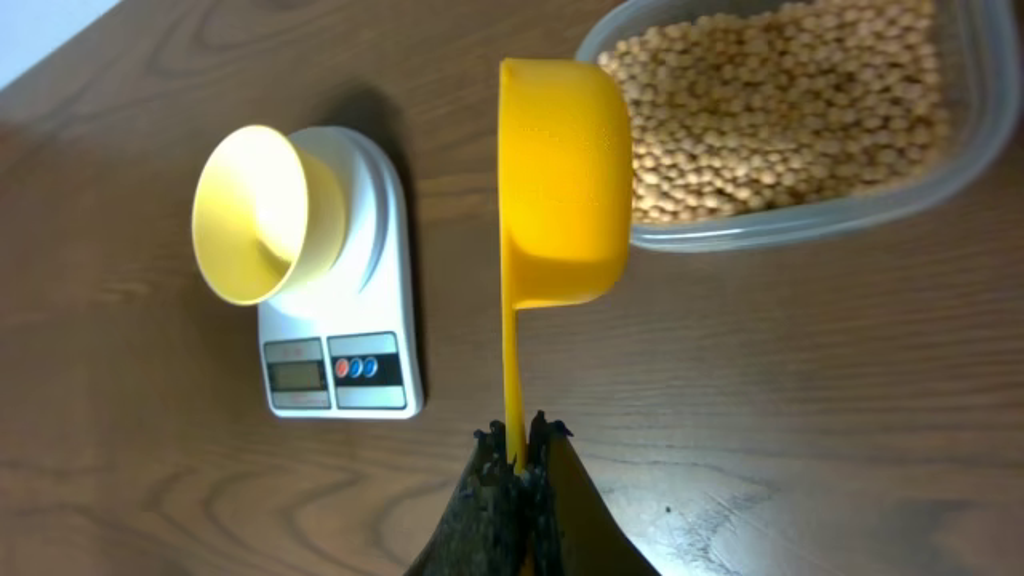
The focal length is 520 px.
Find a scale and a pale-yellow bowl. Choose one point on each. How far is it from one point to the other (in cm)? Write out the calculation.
Scale: pixel (336, 322), depth ~ 38.3 cm
Pale-yellow bowl: pixel (268, 208), depth ~ 39.3 cm
Offset in the image plane ~ 10.2 cm
Depth offset = 39.3 - 38.3 = 1.0 cm
Total distance = sqrt(offset in the image plane**2 + depth offset**2) = sqrt(10.2**2 + 1.0**2) = 10.2 cm
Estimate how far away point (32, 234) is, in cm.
68.4
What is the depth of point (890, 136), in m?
0.215
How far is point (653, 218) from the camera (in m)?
0.232
